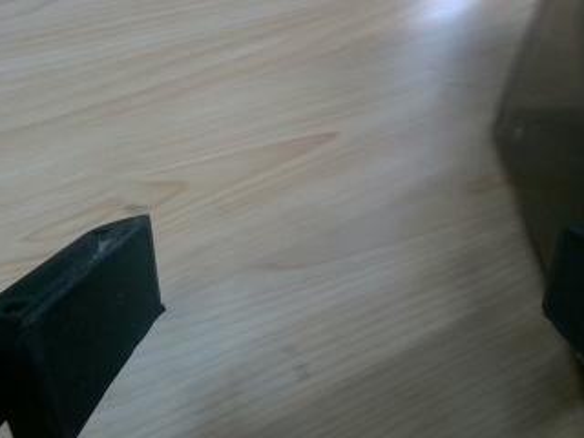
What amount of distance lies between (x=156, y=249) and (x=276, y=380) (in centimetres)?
6.7

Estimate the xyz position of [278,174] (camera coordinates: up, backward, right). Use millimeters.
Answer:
(19, -172, -6)

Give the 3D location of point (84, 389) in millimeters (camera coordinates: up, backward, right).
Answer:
(-30, -70, -36)

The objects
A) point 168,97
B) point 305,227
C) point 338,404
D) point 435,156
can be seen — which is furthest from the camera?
point 168,97

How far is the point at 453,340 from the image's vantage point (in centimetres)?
13.0

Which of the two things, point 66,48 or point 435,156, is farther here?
point 66,48

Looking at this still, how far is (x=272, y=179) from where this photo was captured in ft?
0.559

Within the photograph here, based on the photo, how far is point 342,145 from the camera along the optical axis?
0.596 feet

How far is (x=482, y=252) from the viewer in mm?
149

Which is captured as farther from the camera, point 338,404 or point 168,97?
point 168,97

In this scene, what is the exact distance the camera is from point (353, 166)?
0.571ft

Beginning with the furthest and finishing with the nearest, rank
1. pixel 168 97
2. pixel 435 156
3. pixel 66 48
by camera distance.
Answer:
1. pixel 66 48
2. pixel 168 97
3. pixel 435 156

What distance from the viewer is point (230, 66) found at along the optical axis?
215mm

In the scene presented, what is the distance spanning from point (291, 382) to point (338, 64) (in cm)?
16.6

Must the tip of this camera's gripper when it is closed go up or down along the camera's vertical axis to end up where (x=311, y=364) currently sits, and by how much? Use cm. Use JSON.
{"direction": "down", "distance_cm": 3.9}

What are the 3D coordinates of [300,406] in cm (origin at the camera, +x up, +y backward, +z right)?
(-5.7, -12.0, 0.3)

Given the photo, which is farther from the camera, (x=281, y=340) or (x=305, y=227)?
(x=305, y=227)

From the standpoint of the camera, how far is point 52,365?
62mm

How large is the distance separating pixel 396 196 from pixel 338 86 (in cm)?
7.4

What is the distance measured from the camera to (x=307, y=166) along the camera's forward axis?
0.174 metres

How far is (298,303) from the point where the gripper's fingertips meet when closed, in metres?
0.037

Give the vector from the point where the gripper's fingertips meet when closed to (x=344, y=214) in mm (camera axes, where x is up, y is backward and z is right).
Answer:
(9, -47, 5)

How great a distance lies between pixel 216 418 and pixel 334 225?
7.9 cm

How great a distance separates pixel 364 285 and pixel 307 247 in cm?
2.6

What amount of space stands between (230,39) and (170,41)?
0.034 metres

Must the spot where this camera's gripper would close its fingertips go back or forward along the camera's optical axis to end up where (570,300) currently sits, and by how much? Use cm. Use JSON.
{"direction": "back", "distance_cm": 3.3}

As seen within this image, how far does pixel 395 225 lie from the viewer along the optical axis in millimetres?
157
